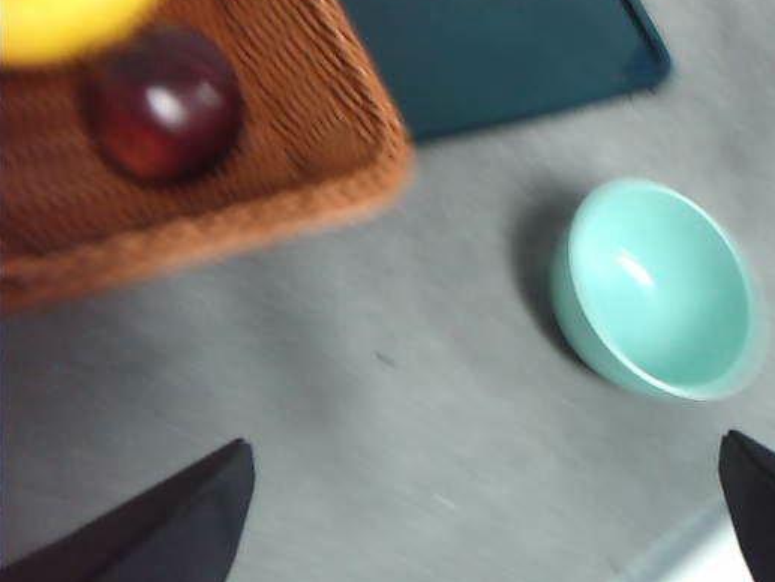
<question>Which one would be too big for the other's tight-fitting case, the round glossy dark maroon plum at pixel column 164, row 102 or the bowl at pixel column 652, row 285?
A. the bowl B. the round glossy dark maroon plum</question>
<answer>A</answer>
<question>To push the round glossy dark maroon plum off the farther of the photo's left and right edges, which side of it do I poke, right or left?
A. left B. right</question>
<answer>A</answer>
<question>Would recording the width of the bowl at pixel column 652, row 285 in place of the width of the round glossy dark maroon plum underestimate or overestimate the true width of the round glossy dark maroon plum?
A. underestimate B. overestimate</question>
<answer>B</answer>
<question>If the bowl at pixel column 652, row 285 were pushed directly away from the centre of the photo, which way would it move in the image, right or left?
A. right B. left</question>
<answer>A</answer>
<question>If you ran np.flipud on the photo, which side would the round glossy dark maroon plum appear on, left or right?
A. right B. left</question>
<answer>B</answer>
